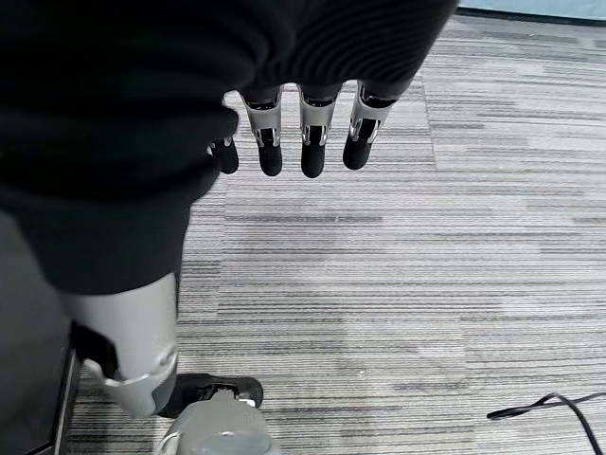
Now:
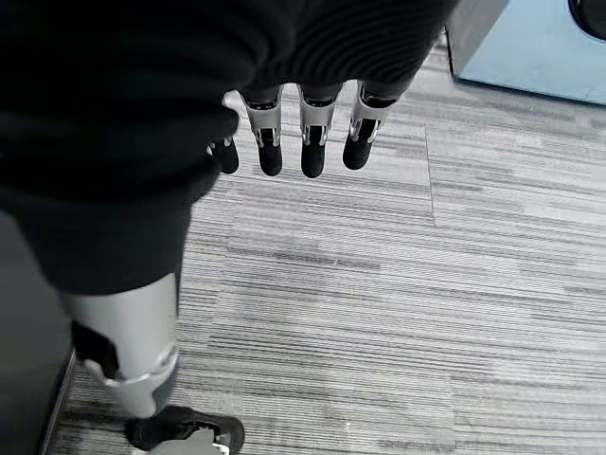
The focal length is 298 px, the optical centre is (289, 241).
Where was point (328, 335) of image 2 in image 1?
[335, 291]
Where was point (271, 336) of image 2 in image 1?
[279, 299]
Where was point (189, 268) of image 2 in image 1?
[189, 241]
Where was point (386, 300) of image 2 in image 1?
[392, 252]
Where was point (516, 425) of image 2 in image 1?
[528, 358]
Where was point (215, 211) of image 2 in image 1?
hidden
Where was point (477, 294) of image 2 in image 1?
[484, 235]
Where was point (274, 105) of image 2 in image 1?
on the gripper
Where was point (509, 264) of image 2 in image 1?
[516, 202]
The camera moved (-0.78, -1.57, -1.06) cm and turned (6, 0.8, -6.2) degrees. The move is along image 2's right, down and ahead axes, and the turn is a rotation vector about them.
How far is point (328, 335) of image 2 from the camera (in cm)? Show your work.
Match in image 1: (335, 291)
Lens distortion: small
With the camera's turn undone = (335, 291) rotated by (-6, -0.8, 6.2) degrees = (324, 328)
Parallax in y = 328 - 335 = -7 px, too small to triangulate
Depth by eye ≈ 58.1 cm
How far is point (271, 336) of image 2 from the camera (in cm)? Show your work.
Match in image 1: (279, 299)
Lens distortion: small
With the camera's turn undone = (279, 299) rotated by (-6, -0.8, 6.2) degrees = (266, 330)
Parallax in y = 330 - 336 = -6 px, too small to triangulate
Depth by eye ≈ 57.5 cm
